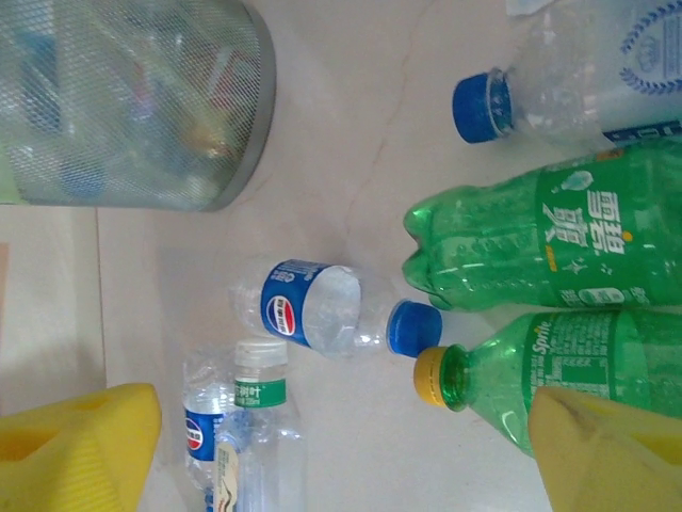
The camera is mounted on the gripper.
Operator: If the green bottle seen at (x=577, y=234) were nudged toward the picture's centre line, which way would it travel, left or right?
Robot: left
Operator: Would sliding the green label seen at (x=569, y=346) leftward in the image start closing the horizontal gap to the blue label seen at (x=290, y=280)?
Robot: yes
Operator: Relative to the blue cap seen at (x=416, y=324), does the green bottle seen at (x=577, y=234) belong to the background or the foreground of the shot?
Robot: the foreground
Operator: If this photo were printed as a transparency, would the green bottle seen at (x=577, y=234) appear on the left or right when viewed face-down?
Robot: left
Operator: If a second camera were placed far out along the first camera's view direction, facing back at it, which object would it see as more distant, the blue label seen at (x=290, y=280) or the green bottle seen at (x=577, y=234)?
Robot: the green bottle
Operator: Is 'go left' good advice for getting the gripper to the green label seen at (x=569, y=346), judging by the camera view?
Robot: no
